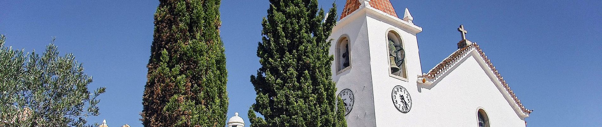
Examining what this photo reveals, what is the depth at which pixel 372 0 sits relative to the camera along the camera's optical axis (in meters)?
13.6

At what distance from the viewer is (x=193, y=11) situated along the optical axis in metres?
8.87

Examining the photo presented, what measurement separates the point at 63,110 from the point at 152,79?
1.47m

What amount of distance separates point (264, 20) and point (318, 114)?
8.44 feet

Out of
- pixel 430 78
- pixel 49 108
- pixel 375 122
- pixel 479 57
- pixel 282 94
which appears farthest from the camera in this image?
pixel 479 57

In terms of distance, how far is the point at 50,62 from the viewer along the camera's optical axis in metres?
8.15

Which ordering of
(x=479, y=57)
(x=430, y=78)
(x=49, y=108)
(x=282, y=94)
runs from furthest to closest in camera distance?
1. (x=479, y=57)
2. (x=430, y=78)
3. (x=282, y=94)
4. (x=49, y=108)

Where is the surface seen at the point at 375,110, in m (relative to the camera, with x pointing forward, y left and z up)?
(11.27, -1.74, -1.09)

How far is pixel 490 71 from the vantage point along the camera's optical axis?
1600 cm

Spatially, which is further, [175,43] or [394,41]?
[394,41]

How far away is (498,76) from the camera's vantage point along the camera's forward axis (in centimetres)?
1617

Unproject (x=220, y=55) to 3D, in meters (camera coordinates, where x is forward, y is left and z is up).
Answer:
(8.95, 1.48, 0.14)

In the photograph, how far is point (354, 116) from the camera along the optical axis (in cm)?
1175

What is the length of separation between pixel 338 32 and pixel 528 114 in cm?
772

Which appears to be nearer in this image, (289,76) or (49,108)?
(49,108)

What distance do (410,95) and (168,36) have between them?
6.60m

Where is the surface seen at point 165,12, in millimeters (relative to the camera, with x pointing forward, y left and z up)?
(8898, 2487, 928)

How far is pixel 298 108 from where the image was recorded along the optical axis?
30.0ft

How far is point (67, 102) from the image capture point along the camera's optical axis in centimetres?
780

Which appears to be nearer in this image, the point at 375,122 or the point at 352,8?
the point at 375,122

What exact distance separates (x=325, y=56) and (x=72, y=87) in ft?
15.9

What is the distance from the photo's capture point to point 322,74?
973 centimetres

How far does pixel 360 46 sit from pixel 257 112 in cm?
405
